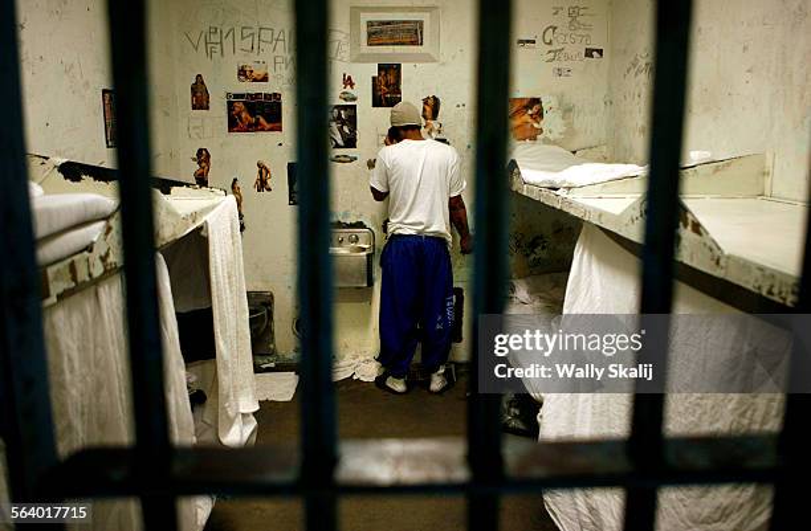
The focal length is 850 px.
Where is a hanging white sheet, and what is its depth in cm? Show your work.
Position in the image: (232, 334)
Opposite edges: (208, 215), (232, 445)
Apparent span = sqrt((232 - 208)^2 + (445 - 215)^2) = 231 px
Actual span ≈ 103.3 cm
Depth = focal length * actual span / apparent span = 850 * 103.3 / 231 = 380.1 cm
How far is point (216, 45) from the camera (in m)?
5.548
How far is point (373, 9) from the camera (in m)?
5.540
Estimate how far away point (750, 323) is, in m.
2.506
